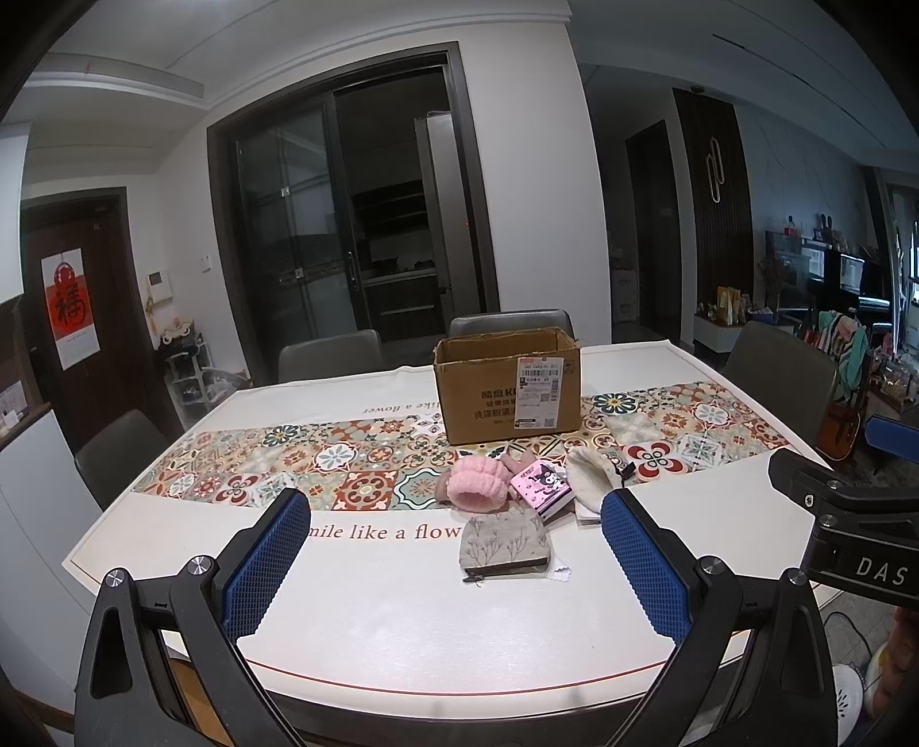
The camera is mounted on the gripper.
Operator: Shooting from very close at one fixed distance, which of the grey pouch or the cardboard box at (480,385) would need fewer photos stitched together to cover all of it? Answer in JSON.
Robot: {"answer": "the grey pouch"}
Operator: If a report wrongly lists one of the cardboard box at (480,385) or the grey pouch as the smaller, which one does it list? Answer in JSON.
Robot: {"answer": "the cardboard box"}
